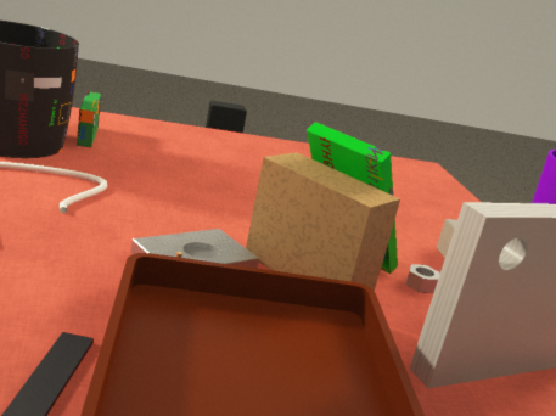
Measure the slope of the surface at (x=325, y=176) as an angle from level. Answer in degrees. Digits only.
0
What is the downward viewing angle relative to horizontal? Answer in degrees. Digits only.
21
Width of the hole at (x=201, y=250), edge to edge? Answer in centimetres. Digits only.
2.8
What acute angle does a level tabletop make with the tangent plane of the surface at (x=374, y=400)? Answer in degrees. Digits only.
0
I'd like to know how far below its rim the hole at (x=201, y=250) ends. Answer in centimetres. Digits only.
0.4
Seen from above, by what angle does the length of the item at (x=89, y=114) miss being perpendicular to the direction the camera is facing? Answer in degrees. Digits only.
82
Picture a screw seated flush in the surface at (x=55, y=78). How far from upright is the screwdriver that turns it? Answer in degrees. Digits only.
89
